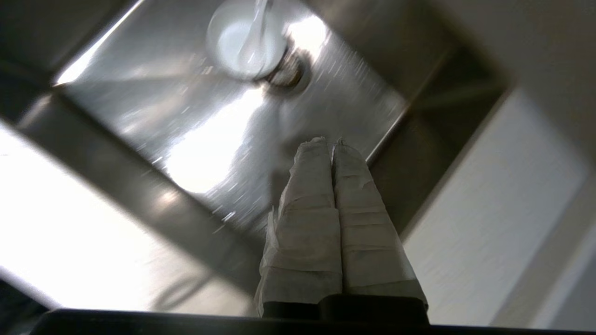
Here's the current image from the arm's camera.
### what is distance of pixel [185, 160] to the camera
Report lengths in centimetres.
Approximately 49.7 cm.

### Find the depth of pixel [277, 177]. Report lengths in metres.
Looks like 0.523 m.

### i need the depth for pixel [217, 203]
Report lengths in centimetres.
Close to 49.9 cm.

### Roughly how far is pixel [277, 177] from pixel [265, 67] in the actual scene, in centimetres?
Estimated: 18.9 cm.

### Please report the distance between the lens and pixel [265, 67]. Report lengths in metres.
Somewhere near 0.514 m.

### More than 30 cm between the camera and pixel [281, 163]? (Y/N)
Y

